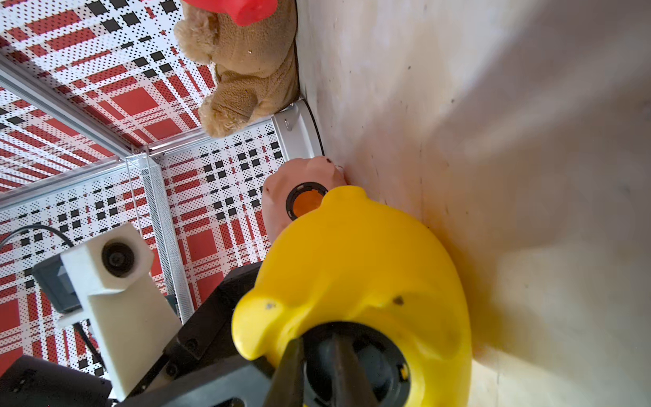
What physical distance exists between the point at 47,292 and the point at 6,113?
640 mm

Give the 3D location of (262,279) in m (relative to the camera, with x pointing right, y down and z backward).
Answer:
(-0.025, 0.028, -0.103)

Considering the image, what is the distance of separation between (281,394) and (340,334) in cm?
3.2

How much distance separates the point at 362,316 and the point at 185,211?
2.536 feet

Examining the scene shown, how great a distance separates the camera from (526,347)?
0.101 m

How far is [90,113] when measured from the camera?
0.578 metres

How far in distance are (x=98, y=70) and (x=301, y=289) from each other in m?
0.655

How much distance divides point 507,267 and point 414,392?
53mm

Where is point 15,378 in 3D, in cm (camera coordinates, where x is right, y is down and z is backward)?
(-18.5, 9.7, -14.9)

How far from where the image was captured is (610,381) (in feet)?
0.240

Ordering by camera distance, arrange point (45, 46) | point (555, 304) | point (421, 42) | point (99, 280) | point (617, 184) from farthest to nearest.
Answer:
point (45, 46) > point (99, 280) > point (421, 42) > point (555, 304) > point (617, 184)

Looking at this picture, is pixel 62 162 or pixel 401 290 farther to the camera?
pixel 62 162

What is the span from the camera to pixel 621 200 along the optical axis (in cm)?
5.8

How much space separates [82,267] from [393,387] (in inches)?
6.36

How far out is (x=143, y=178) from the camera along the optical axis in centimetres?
70.6

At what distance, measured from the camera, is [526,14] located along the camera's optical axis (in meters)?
0.065

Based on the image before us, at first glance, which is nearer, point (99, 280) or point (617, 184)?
point (617, 184)

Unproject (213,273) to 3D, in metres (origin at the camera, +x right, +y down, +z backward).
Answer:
(-0.308, 0.180, -0.714)

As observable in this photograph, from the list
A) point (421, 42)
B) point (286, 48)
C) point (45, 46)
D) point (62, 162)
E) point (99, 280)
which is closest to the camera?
point (421, 42)

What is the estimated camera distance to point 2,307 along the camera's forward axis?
654 mm

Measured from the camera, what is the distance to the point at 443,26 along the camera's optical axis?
0.089m

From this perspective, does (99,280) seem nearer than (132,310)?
Yes

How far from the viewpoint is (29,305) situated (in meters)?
0.658
